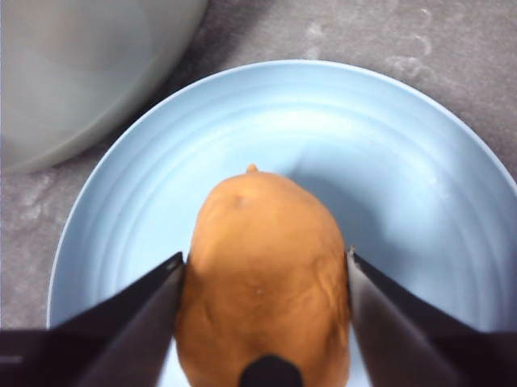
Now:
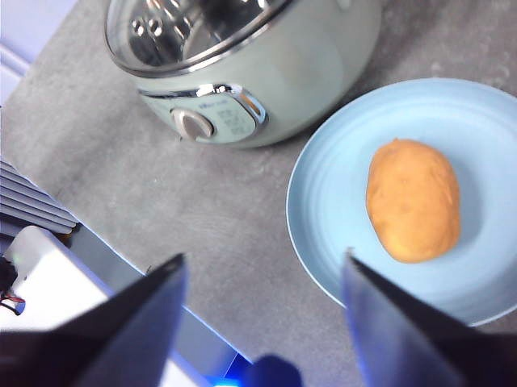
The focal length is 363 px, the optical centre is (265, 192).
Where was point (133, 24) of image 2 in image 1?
out of view
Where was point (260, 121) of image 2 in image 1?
out of view
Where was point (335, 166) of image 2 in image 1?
[151, 214]
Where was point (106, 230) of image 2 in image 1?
out of view
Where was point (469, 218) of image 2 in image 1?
hidden
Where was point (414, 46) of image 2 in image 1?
out of view
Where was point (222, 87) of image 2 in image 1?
out of view
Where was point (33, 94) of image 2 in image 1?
out of view
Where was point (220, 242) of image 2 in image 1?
out of view
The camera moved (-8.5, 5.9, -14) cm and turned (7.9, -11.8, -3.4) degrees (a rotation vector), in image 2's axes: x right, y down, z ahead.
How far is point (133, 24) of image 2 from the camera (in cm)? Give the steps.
In image 1: out of view, so can't triangulate
Depth by eye ≈ 36.5 cm
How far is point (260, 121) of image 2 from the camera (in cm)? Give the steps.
In image 1: out of view, so can't triangulate
Depth by eye ≈ 30.9 cm
